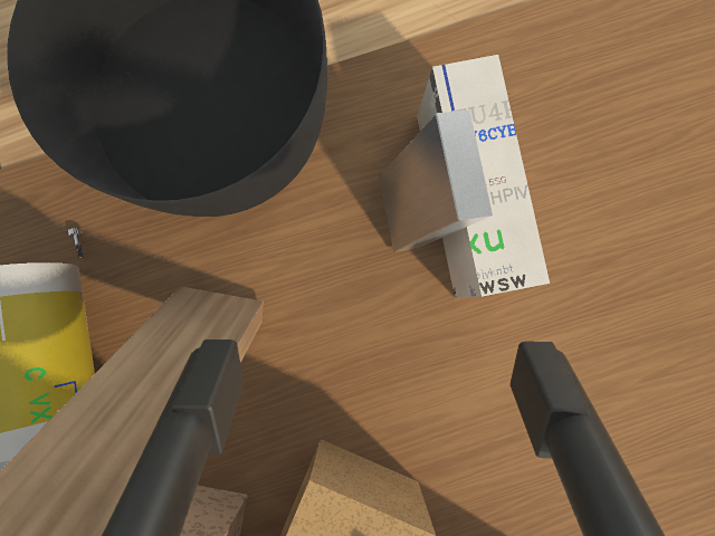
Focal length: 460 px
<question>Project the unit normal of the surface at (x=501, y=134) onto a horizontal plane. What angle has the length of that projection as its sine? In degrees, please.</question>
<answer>Around 0 degrees</answer>
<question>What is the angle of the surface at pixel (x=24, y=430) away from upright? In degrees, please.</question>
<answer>Around 58 degrees</answer>
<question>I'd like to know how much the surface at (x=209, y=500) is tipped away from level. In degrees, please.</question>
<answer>Around 90 degrees</answer>
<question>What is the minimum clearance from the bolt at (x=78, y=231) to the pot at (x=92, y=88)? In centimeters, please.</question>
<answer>Around 3.7 cm</answer>
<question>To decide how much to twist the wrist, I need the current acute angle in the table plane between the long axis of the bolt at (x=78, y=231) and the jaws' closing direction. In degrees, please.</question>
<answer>Around 75 degrees</answer>
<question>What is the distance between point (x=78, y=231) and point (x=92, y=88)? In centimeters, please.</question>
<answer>Around 8.8 cm</answer>
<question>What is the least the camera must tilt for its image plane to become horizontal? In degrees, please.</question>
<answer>Around 4 degrees</answer>
